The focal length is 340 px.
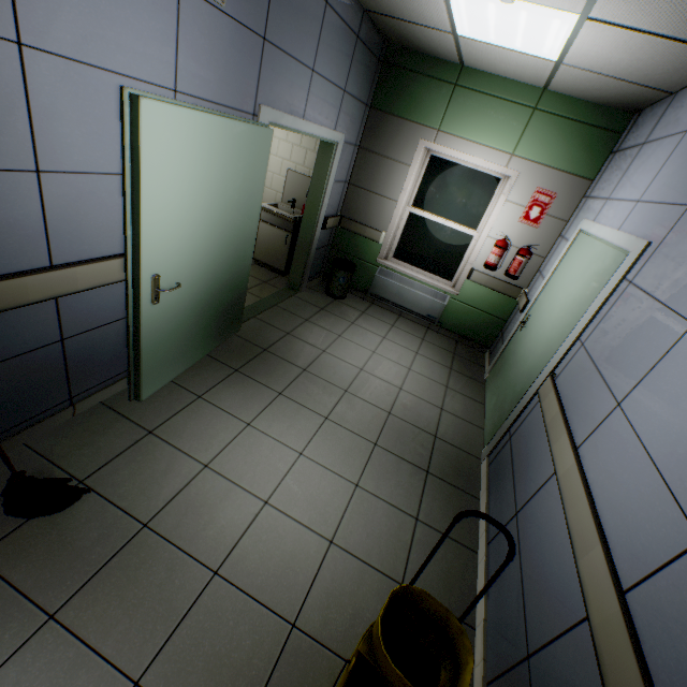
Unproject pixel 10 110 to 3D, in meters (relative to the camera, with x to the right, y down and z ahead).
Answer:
(-1.41, -0.99, 1.46)

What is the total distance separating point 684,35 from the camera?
6.94 ft

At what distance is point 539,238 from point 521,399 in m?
2.65

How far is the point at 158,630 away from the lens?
1635 millimetres

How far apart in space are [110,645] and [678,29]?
4.51 meters

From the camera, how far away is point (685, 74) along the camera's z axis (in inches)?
101

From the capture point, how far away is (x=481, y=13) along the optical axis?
2.72 metres

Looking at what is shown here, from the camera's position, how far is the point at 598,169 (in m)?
4.09

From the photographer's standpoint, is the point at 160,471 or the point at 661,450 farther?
the point at 160,471

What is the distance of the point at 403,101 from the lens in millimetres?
4539

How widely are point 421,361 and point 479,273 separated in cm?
159

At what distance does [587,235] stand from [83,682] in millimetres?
4710

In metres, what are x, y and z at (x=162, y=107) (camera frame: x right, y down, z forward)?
(-0.95, -1.24, 1.81)

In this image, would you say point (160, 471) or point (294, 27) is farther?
point (294, 27)

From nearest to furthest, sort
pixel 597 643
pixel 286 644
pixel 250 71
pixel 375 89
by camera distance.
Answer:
pixel 597 643, pixel 286 644, pixel 250 71, pixel 375 89

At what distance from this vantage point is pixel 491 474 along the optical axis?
2.97 meters

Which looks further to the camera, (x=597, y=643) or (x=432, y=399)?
(x=432, y=399)

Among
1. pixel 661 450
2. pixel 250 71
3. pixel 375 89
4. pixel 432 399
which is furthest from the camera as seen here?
pixel 375 89

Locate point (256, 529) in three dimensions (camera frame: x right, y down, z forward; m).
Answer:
(-0.55, 1.17, 2.15)

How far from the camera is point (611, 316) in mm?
2254

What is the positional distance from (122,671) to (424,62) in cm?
601

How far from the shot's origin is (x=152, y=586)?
5.80 feet

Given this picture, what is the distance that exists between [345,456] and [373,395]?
95 centimetres
